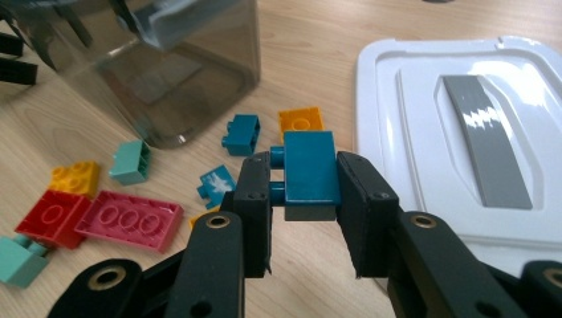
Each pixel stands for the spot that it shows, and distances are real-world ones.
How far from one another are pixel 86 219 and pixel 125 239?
0.104 ft

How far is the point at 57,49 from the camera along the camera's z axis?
0.156 metres

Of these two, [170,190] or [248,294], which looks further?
[170,190]

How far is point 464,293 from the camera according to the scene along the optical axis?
4.8 centimetres

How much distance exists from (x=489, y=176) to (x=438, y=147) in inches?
1.40

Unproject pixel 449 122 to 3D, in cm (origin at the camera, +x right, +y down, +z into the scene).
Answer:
(12.7, -2.7, 21.5)

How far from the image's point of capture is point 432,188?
0.598ft

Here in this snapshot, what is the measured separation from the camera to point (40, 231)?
0.603 ft

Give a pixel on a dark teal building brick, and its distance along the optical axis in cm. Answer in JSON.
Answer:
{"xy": [309, 174], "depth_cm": 10.0}

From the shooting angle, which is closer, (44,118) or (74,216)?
(74,216)

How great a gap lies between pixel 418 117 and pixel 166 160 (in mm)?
201

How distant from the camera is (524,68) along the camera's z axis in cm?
24.5

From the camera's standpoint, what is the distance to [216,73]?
0.714 feet

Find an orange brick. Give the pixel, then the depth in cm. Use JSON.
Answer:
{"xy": [301, 122], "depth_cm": 21.3}

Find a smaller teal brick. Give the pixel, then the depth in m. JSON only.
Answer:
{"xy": [241, 131], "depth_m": 0.221}

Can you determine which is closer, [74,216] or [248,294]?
[248,294]

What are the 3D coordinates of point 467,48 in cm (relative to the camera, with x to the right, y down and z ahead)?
(17.3, -10.2, 26.4)

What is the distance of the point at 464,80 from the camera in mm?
237

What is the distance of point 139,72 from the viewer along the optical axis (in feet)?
0.549
